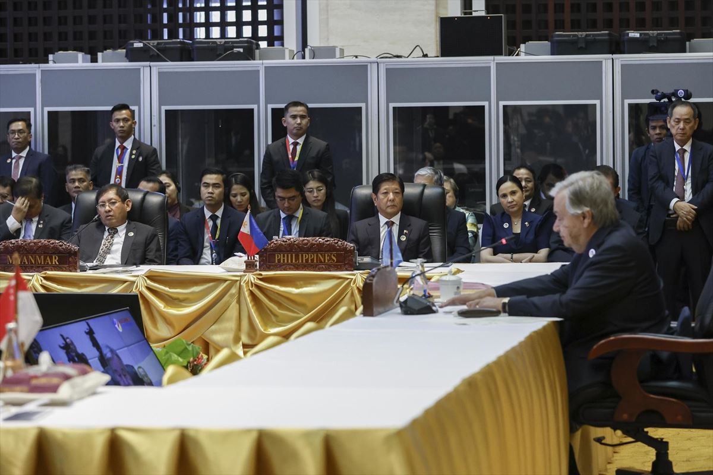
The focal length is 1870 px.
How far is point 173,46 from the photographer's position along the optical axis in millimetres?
13981

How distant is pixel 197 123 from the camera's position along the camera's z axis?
13.9 meters

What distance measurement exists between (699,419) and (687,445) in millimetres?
2322

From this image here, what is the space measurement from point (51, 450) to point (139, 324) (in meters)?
2.06

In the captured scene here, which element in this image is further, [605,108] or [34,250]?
[605,108]

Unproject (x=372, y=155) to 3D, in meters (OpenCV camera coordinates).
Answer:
(0.12, -0.60, 13.71)

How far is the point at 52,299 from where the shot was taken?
4.45 meters

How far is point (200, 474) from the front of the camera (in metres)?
2.52

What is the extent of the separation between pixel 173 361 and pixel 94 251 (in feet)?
14.8

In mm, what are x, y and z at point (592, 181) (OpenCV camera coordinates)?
(634, -150, 5035)

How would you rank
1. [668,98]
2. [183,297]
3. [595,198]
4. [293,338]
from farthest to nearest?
[668,98]
[183,297]
[595,198]
[293,338]

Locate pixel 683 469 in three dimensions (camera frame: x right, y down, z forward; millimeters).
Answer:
(1105, 784, 6320)

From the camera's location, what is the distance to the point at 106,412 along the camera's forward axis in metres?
2.64

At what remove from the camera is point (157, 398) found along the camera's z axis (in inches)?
111

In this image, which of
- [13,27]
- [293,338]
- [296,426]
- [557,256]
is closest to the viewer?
[296,426]

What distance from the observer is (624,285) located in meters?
4.83

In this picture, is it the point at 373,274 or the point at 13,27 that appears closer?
the point at 373,274

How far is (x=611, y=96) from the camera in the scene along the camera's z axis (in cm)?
1339

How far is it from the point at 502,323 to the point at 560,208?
1.87 feet

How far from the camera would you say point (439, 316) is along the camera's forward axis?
496 cm

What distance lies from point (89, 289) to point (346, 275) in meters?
1.04

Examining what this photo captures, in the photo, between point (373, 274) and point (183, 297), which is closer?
point (373, 274)

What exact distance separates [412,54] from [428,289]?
1035cm
